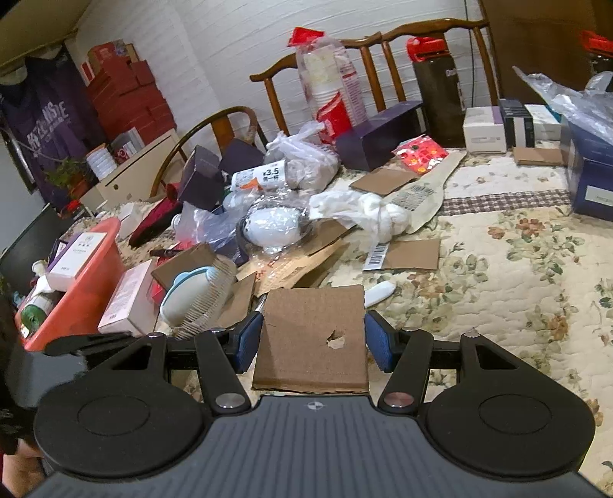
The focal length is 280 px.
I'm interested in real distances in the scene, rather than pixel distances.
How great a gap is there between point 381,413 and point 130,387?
5.8 centimetres

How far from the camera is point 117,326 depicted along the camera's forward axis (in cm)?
26.4

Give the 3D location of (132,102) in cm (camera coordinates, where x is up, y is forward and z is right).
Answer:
(78.7, 117.6, -99.5)

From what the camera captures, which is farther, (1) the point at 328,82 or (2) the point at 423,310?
(1) the point at 328,82

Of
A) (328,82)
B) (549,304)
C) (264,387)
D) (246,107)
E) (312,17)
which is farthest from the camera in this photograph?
(246,107)

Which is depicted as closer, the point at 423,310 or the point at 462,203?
the point at 423,310

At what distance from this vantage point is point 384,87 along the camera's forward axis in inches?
44.48

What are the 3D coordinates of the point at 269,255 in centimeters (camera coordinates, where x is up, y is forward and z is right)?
(-0.9, 31.5, -5.1)

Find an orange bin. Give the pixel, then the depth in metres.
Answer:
(84, 283), 0.262 metres

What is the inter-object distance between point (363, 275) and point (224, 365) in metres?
0.19

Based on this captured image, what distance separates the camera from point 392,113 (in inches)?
16.27

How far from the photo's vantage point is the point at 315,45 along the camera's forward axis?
0.35m

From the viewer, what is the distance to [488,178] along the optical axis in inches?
11.15

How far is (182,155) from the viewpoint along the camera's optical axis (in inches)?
54.98

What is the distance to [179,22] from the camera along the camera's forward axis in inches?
41.40

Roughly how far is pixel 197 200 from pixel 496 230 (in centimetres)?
38.8

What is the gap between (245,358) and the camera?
0.10m

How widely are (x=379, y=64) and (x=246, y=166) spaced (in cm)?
102.5
